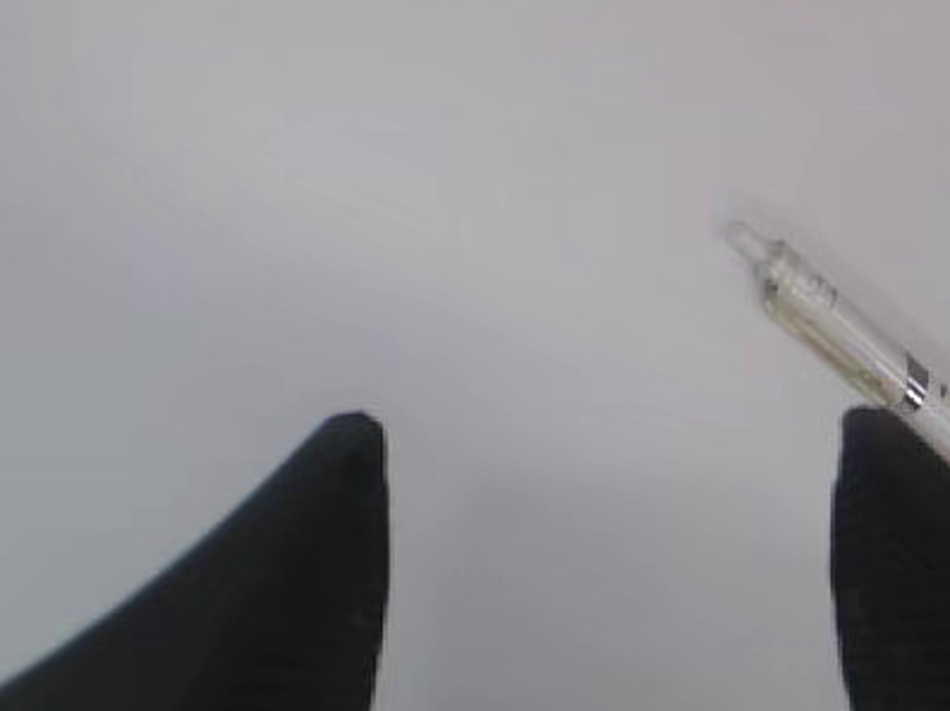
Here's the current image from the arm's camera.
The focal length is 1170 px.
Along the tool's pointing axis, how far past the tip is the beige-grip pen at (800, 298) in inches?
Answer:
6.2 in
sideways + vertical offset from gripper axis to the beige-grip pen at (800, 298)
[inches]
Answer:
right 1.9 in, down 2.2 in
